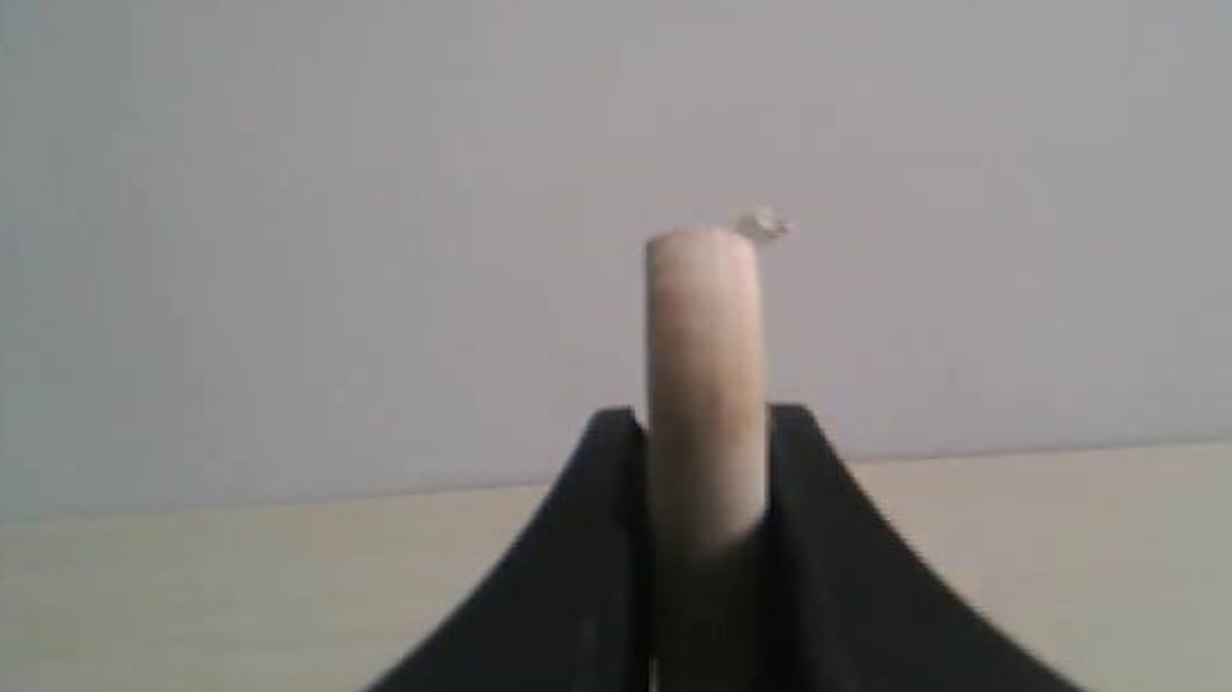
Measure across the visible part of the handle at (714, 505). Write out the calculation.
Physical size ~ 1.0 cm
Edge pixels: (649, 506), (767, 505)
Size in pixels = sqrt((767 - 649)**2 + (506 - 505)**2) = 118 px
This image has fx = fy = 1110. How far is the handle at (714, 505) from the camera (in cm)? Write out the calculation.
Depth = focal length * physical size / size in pixels = 1110 * 1.0 / 118 = 9.4 cm
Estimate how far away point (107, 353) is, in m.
0.52
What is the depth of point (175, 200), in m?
0.49
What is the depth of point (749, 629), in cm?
9.4
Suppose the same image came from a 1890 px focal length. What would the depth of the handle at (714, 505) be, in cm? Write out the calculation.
Depth = focal length * physical size / size in pixels = 1890 * 1.0 / 118 = 16.0 cm
